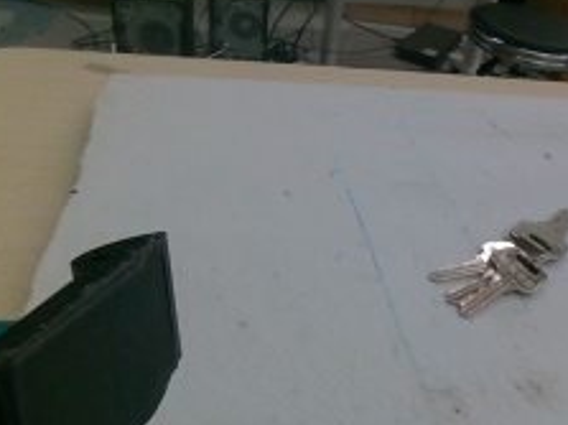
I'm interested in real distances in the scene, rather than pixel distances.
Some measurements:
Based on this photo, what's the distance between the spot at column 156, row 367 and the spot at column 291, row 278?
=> 0.143m
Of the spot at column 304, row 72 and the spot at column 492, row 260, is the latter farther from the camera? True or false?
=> False
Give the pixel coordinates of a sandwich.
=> Sandwich not found
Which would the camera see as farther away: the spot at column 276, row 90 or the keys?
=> The spot at column 276, row 90
